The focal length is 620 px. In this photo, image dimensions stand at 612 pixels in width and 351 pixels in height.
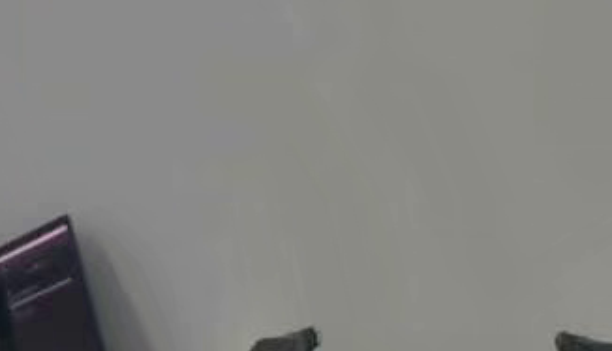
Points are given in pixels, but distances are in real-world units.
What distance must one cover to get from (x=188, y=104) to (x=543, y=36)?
40.7 cm

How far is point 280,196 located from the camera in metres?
0.724

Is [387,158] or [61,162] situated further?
[61,162]

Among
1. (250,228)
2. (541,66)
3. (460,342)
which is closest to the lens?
(541,66)

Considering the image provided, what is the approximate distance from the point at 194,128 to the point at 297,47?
15.6 cm

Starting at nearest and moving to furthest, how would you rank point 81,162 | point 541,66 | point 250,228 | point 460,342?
1. point 541,66
2. point 460,342
3. point 250,228
4. point 81,162

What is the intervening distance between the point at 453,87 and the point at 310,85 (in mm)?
159

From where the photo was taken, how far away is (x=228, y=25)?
2.384 feet

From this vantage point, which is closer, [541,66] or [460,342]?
[541,66]

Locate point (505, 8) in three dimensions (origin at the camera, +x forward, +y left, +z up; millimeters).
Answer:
(618, -206, 173)

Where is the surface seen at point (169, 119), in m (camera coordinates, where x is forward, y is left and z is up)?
(0.763, 0.155, 0.065)

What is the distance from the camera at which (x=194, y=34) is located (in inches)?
29.21

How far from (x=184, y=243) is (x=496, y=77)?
412 millimetres

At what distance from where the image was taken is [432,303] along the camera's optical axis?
0.672 metres

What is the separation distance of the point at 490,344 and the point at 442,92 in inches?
11.04

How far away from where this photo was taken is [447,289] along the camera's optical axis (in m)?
0.665

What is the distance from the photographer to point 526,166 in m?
0.624

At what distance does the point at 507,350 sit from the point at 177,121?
1.510ft

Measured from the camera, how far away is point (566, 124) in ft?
1.990

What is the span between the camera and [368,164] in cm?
68.4

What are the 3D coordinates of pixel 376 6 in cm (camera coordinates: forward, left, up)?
(66.6, -7.7, 18.1)

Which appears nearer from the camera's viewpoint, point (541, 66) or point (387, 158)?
point (541, 66)

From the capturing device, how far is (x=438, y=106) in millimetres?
651
